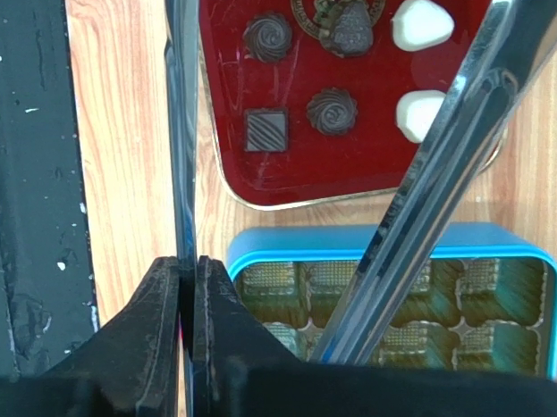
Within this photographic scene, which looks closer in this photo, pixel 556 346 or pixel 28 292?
pixel 556 346

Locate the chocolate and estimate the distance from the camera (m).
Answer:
[269,37], 0.335 m

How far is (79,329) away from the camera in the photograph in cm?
38.8

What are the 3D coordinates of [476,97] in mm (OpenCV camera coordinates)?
(33, -19, 104)

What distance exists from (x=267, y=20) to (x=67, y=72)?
0.130 m

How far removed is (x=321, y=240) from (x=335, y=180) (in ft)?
0.148

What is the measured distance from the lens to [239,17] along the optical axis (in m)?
0.345

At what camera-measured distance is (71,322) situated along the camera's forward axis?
38.6 centimetres

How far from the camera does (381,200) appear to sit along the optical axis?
1.248 ft

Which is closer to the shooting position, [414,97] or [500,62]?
[500,62]

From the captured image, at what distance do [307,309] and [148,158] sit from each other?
137 millimetres

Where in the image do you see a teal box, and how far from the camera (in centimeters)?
(313, 242), 34.6 centimeters

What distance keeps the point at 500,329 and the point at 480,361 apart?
2.4cm

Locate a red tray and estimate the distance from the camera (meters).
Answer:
[373, 161], 0.371 meters

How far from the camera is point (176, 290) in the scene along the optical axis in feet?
0.366

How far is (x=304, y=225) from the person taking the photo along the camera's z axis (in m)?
0.380

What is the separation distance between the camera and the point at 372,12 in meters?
0.351

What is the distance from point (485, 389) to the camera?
0.127 feet

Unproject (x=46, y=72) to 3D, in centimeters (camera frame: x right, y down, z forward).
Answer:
(-14.8, -8.7, 34.7)

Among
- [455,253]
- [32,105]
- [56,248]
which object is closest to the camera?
[455,253]
